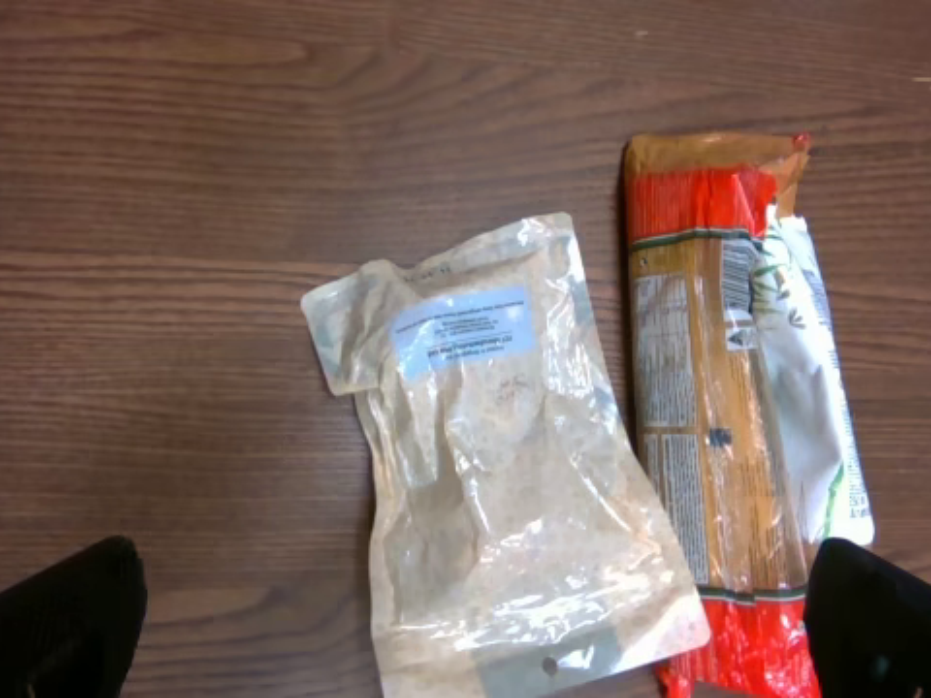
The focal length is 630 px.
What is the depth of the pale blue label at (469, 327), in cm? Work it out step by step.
Real size ≈ 7.2 cm
Opposite edges: (394, 346), (528, 313)
Size in pixels = √((528 - 394)² + (346 - 313)²) = 138 px
Distance from the camera = focal length × real size / size in pixels = 630 × 7.2 / 138 = 32.9 cm
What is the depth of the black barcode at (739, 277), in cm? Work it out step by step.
Real size ≈ 3.5 cm
Opposite edges: (739, 239), (739, 309)
Size in pixels = 309 - 239 = 70 px
Distance from the camera = focal length × real size / size in pixels = 630 × 3.5 / 70 = 31.5 cm
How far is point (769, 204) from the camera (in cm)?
31.8
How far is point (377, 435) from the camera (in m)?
0.31
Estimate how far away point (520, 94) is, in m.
0.36
